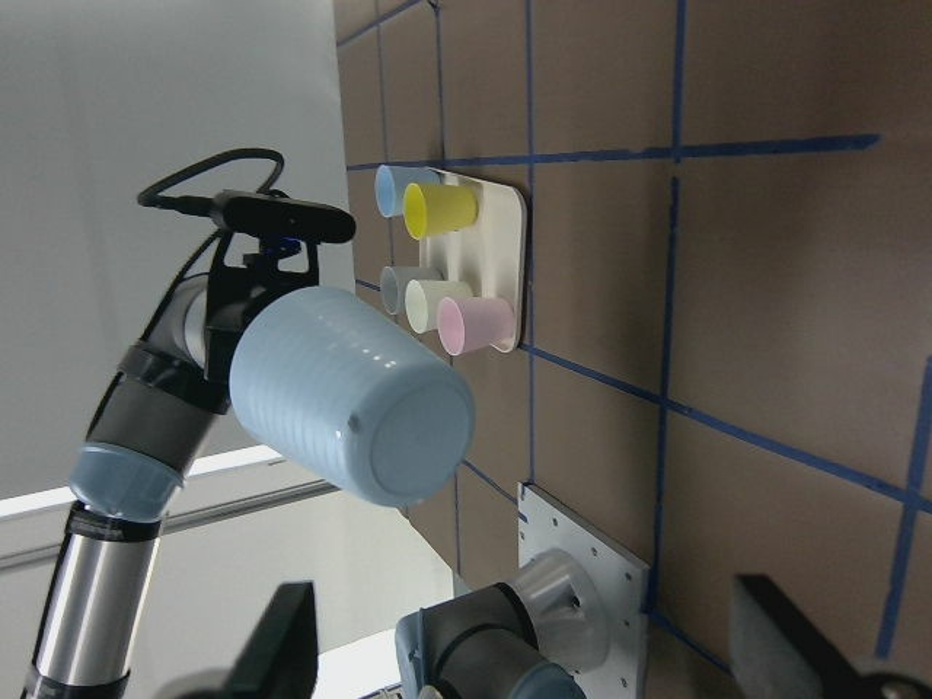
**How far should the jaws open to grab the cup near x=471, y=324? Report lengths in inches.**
2.6 inches.

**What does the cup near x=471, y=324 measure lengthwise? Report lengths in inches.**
4.0 inches.

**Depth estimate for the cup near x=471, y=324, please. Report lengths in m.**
0.862 meters.

